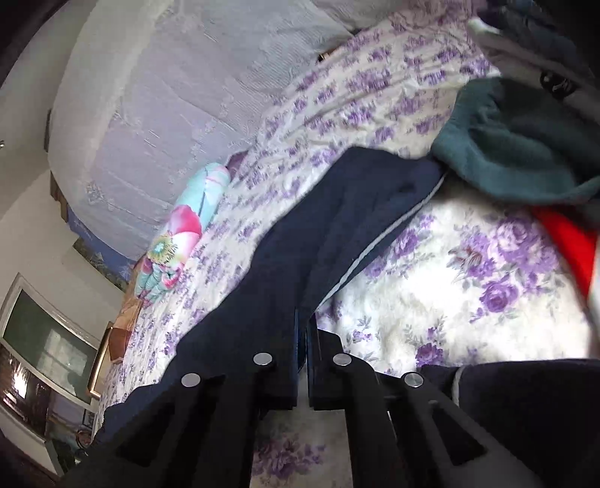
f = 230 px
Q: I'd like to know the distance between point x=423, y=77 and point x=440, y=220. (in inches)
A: 12.5in
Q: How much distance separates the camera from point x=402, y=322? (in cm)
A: 13.0cm
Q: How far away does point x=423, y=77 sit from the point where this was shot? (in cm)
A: 26.3cm
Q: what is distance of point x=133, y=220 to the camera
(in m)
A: 0.900m
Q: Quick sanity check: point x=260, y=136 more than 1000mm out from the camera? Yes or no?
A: no
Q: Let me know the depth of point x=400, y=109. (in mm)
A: 275mm
